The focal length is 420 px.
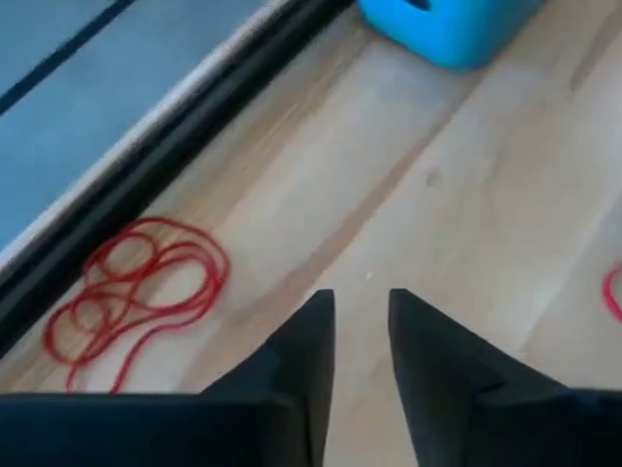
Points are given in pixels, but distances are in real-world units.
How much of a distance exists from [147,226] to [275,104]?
9.6 cm

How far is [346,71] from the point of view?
241 mm

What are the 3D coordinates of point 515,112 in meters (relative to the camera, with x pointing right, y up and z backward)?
(0.108, 0.064, -0.218)

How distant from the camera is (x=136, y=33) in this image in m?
1.199

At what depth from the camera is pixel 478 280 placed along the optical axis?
0.188 metres

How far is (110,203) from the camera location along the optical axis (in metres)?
0.208

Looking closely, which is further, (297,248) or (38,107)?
(38,107)

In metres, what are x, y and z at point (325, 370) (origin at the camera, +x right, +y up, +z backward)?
(0.003, -0.023, -0.072)

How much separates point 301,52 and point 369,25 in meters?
0.045

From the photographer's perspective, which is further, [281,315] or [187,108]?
[187,108]

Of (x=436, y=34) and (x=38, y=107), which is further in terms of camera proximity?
(x=38, y=107)

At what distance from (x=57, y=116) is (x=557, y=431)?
1314 millimetres

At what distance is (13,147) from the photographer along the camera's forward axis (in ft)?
3.584

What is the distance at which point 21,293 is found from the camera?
19.9 centimetres

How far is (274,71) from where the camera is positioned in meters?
0.241

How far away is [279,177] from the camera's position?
8.70 inches

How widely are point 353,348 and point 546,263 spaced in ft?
0.317

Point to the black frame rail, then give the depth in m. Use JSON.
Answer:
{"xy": [158, 161], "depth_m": 0.214}
